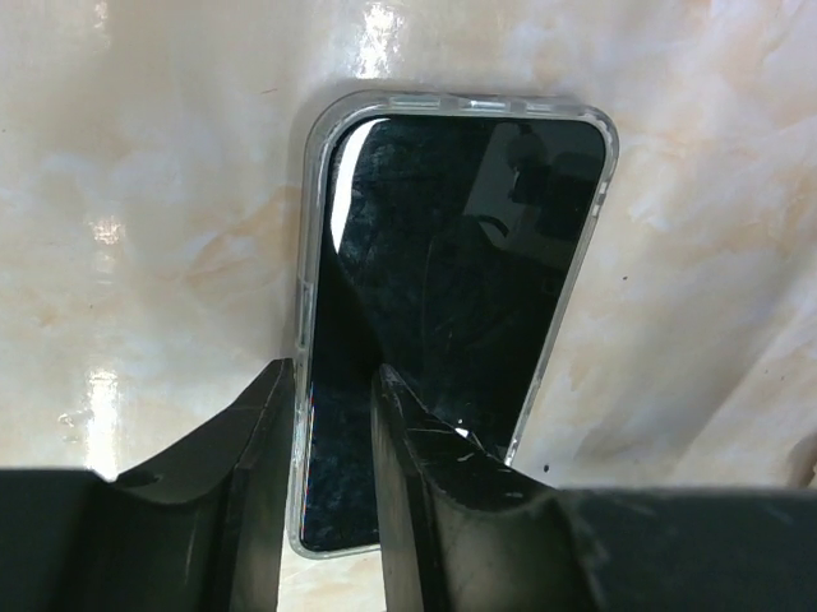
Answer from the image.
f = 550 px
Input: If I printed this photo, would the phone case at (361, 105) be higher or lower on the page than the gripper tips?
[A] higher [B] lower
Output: [A]
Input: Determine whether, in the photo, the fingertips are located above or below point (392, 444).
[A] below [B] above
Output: [B]
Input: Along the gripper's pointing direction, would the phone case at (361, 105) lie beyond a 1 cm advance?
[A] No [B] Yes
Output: [B]
